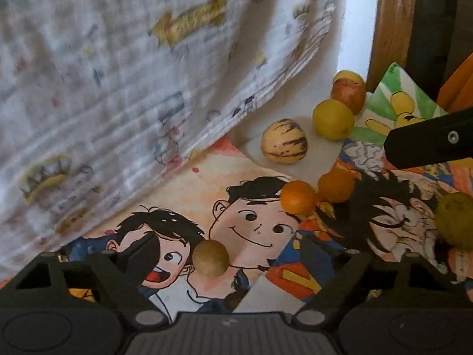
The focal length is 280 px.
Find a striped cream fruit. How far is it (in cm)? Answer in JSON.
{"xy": [285, 142], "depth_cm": 29.3}
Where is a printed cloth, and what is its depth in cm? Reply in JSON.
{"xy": [117, 43], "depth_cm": 14.1}
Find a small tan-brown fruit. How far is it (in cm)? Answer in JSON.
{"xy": [210, 257], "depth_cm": 19.0}
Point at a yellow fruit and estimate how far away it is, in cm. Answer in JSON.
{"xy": [334, 119], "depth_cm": 34.5}
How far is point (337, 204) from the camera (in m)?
0.265
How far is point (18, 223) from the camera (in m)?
0.129
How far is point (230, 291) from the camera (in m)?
0.188
